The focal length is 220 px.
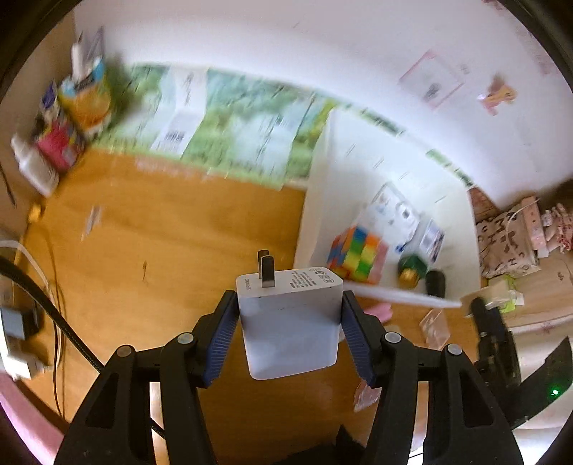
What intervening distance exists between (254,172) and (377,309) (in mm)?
251

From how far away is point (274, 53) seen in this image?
0.200 metres

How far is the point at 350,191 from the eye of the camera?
332mm

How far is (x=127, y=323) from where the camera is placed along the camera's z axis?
0.194 m

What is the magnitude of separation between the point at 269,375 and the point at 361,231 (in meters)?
0.190

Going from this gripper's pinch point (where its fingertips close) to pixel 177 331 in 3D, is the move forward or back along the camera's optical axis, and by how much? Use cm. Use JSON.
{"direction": "forward", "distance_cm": 8.0}

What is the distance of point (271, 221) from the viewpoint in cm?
28.3

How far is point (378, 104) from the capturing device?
24.6 centimetres

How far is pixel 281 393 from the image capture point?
0.716 feet

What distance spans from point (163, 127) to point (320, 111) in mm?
248

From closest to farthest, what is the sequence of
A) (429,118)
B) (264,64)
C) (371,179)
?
(264,64) → (429,118) → (371,179)

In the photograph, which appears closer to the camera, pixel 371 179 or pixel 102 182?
pixel 102 182

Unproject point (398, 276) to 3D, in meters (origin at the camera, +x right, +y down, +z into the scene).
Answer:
(0.171, 0.057, 0.304)

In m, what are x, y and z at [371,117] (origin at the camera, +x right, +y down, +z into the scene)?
(0.123, -0.178, 0.269)

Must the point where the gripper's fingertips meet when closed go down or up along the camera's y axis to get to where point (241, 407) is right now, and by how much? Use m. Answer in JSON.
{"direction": "down", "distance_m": 0.164}

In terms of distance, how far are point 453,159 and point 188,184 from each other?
431mm

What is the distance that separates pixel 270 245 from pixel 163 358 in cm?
21.7

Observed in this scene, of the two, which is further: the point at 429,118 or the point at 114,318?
the point at 429,118

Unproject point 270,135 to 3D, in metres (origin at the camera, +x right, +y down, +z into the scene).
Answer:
(-0.026, -0.166, 0.325)

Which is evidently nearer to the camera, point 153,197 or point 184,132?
point 153,197

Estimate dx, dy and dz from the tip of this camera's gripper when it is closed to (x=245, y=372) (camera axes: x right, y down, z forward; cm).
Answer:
(-4.8, 11.9, 8.6)

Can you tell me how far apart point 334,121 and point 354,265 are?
0.683 feet

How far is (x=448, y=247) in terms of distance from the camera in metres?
0.341

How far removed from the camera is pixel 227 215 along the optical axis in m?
0.268

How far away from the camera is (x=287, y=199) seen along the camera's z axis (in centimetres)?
29.9

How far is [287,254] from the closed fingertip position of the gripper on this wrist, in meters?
0.145

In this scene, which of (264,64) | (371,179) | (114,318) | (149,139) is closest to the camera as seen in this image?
(114,318)
